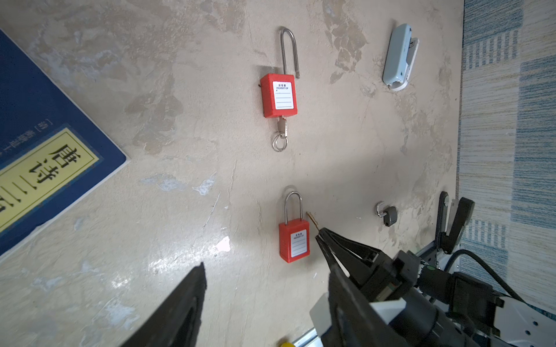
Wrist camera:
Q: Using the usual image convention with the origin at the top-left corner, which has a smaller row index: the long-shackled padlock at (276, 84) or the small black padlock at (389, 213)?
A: The long-shackled padlock.
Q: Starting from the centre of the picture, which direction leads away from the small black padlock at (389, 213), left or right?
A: Left.
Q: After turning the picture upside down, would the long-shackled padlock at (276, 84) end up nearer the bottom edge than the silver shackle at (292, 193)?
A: Yes.
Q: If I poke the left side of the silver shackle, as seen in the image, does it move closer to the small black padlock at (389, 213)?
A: Yes.
